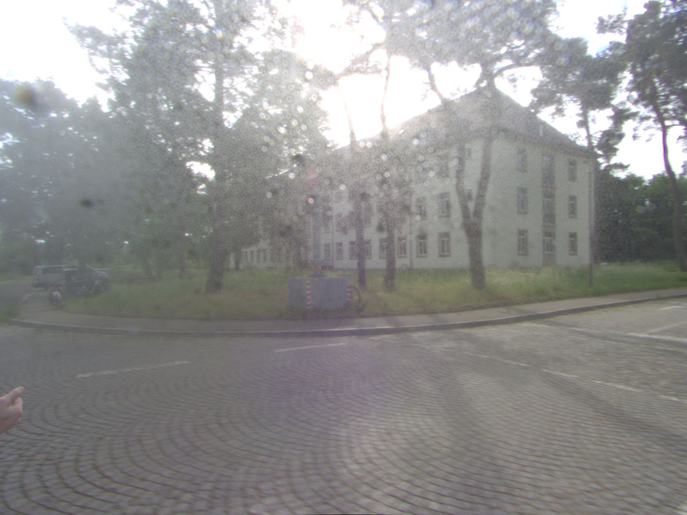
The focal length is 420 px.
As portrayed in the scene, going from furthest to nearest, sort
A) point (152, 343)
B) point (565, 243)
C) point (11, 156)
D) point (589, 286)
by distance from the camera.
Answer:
point (565, 243)
point (11, 156)
point (589, 286)
point (152, 343)

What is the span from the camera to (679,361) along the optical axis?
636 cm

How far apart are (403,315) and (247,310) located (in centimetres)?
459

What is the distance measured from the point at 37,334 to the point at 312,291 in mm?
6710

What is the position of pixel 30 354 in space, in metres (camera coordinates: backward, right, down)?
(-7.62, -5.66, 1.68)

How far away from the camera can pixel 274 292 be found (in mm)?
18784

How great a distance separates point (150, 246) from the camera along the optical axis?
49496 mm

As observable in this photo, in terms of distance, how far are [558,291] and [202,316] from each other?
44.2ft

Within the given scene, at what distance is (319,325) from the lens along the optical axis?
10.6m

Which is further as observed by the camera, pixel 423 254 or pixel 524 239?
pixel 423 254

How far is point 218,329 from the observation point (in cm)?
1022

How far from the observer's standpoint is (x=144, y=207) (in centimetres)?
1513

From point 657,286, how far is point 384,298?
15257 millimetres

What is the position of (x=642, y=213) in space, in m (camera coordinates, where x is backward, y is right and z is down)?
(-75.98, 53.97, -7.66)

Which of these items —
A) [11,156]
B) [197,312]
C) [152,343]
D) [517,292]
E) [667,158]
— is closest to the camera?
[152,343]

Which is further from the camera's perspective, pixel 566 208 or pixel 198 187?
pixel 566 208

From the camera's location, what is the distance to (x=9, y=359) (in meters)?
7.23

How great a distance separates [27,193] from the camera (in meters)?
27.2

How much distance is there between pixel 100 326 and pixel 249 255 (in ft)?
229

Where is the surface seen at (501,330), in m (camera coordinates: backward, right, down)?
(-10.10, 3.81, 1.69)

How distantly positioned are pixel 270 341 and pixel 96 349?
3.28 meters

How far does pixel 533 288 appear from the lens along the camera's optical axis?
15967 mm
